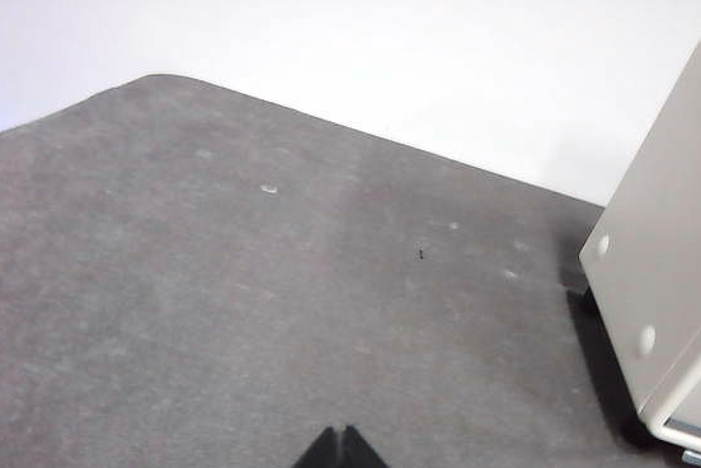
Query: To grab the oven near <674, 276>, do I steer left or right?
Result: right
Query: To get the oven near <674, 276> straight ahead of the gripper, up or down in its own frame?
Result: down
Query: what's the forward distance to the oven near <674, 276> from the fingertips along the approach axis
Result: roughly 0.204m
